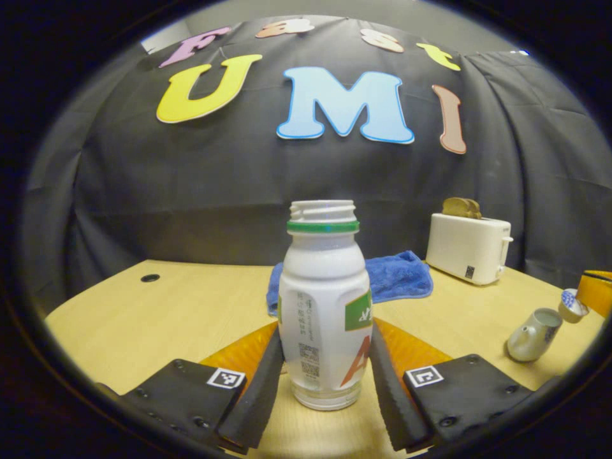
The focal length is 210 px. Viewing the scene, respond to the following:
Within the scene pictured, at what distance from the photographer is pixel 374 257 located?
1.798 feet

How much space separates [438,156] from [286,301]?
0.641 m

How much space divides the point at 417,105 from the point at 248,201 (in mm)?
616

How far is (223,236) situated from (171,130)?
429 mm

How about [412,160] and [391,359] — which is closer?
[391,359]

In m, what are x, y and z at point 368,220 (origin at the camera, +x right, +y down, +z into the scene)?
(0.167, -0.029, 0.524)

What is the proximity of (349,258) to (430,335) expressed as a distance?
0.820 feet

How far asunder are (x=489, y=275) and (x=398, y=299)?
9.67 inches

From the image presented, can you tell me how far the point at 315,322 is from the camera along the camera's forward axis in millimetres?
91

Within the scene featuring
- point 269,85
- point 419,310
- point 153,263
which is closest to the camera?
point 419,310

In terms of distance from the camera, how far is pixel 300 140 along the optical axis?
0.480 m

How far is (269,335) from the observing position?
11.6 cm

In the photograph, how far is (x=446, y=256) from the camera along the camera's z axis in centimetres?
43.5

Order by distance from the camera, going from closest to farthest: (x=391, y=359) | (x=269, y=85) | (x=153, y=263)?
(x=391, y=359), (x=269, y=85), (x=153, y=263)

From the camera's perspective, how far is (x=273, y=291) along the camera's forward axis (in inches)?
13.29

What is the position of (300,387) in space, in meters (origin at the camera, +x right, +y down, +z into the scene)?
(-0.007, 0.130, 0.105)

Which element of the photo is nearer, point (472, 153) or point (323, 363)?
point (323, 363)

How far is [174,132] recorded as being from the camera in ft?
1.520

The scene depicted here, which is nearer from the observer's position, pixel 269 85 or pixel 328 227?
pixel 328 227

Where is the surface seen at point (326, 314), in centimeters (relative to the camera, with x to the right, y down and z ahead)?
(0.9, 4.6, 8.9)

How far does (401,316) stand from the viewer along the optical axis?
0.280 meters

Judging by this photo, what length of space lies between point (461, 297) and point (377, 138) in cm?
48.8

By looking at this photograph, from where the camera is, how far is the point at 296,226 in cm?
9.9
